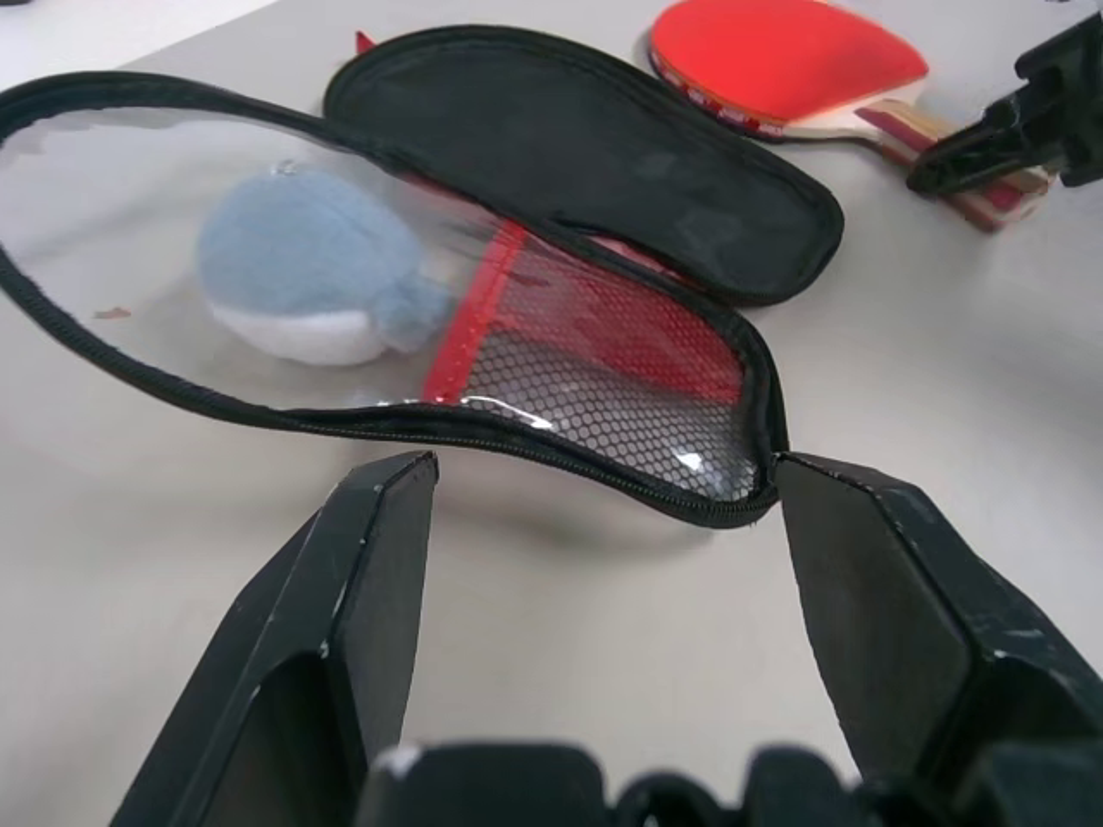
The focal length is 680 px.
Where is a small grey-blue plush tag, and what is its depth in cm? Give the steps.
Location: (311, 269)
Opposite edges: (272, 354), (372, 195)
Size in pixels = sqrt((372 - 272)^2 + (354 - 195)^2) = 188 px
Physical size: about 6.4 cm
Depth = focal length * physical size / size in pixels = 680 * 6.4 / 188 = 23.1 cm
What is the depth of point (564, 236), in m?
0.26
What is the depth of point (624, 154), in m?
0.33
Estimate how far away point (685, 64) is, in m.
0.38
